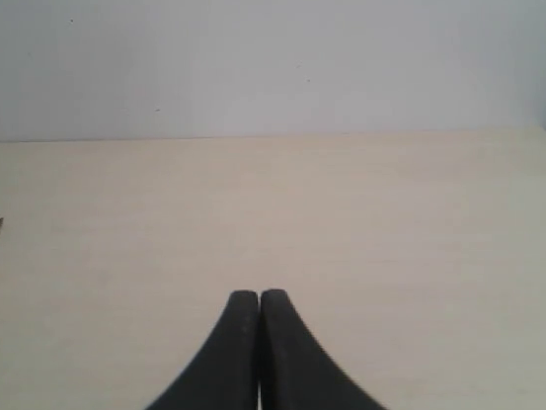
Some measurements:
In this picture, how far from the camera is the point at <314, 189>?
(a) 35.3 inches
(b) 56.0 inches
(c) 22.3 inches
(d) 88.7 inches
(c)
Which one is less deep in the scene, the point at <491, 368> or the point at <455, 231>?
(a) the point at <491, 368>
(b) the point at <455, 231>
(a)
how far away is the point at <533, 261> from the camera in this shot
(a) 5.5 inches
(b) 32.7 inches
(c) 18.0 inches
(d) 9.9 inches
(c)
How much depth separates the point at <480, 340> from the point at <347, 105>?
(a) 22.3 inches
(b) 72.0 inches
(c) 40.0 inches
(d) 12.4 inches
(d)
